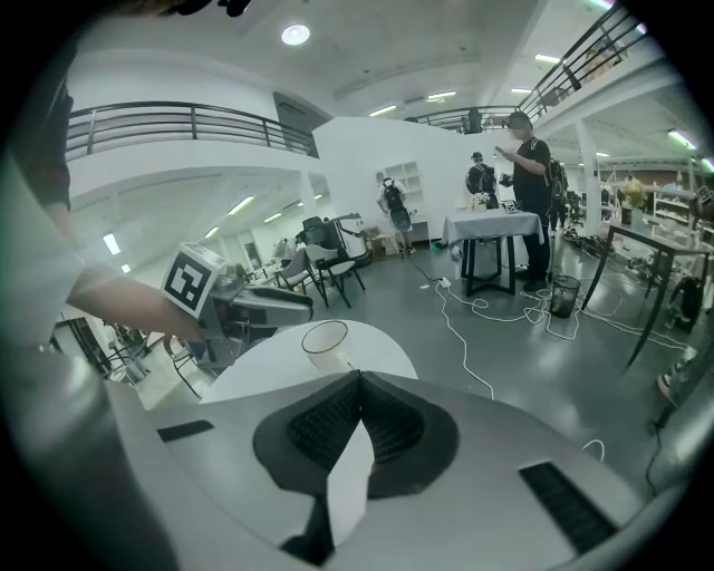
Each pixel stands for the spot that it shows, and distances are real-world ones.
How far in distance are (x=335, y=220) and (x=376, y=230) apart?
1.341 m

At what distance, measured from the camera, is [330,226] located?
3517 mm

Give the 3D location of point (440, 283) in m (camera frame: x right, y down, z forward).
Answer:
(1.069, -0.016, 2.116)

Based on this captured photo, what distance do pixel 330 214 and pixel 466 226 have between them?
5.940m

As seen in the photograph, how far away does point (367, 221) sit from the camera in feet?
14.517

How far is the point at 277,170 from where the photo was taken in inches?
121.24

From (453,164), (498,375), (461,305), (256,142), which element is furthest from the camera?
(453,164)

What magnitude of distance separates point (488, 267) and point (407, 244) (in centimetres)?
189.8

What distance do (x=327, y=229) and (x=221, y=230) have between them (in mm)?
5138

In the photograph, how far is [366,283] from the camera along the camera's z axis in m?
2.908

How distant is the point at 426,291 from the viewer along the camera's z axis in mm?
2061

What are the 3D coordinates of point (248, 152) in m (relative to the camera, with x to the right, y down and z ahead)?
(-2.119, -2.532, 2.366)

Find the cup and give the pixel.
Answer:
(327, 345)

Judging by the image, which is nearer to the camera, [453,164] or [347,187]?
[453,164]

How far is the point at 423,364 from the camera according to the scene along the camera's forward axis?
1.147 metres

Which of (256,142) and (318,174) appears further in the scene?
(318,174)

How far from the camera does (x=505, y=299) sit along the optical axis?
4.658 feet

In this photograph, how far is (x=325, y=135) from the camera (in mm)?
3724
